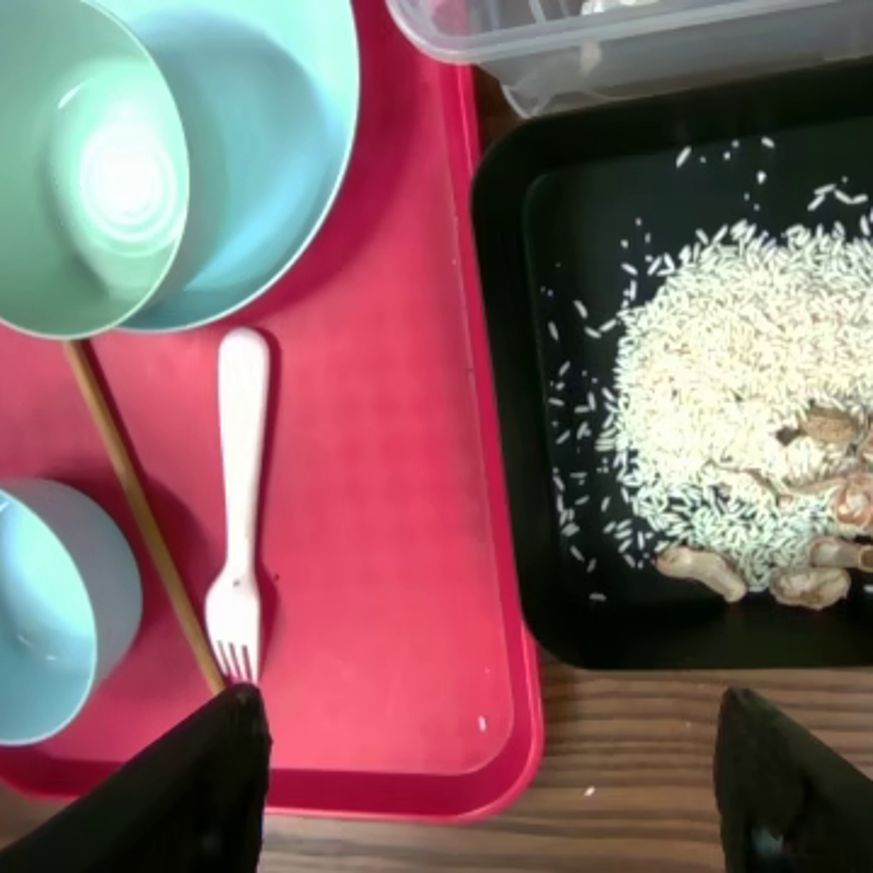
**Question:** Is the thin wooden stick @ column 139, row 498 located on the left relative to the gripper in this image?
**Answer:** yes

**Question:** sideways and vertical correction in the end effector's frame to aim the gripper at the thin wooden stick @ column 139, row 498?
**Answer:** 157mm left and 99mm down

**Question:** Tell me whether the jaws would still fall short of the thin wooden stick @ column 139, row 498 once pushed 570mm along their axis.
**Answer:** no

